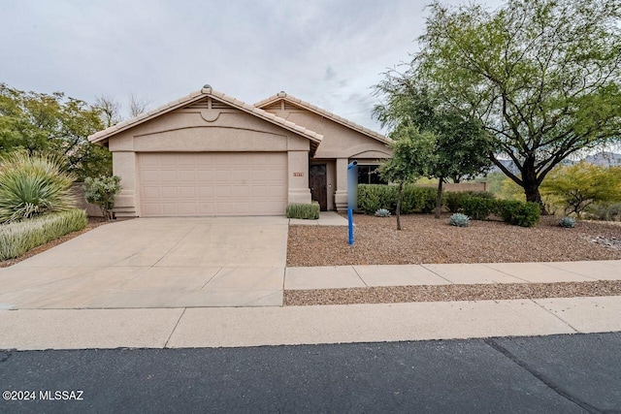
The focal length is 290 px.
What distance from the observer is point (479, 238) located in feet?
28.0

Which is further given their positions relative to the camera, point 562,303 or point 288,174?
point 288,174

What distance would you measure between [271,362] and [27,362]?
7.85 ft

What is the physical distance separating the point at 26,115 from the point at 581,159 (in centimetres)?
2440

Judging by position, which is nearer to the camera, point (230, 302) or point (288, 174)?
point (230, 302)

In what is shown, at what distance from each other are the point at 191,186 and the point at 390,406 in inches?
432

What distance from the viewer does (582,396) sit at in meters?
2.46

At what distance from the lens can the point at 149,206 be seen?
1158 cm

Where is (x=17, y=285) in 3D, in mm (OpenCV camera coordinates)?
(-5008, 1345, 5031)

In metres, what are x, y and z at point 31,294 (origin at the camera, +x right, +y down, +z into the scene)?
(-4.42, 1.38, 4.66)

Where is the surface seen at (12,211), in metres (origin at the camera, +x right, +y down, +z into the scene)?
(-8.66, 0.14, 8.53)

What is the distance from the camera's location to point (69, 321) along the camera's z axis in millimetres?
3736

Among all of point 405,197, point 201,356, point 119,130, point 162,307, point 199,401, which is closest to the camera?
point 199,401

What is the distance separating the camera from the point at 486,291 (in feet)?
15.8

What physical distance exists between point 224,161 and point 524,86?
1224cm

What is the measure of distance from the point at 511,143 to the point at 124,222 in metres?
16.1

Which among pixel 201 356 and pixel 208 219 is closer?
pixel 201 356

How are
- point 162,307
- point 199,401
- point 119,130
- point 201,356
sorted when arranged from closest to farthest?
point 199,401 < point 201,356 < point 162,307 < point 119,130

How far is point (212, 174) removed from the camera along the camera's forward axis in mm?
11703

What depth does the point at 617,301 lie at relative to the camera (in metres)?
4.47

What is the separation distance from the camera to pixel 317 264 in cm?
638

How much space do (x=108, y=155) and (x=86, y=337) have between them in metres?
13.7

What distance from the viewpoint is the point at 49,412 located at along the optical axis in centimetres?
226
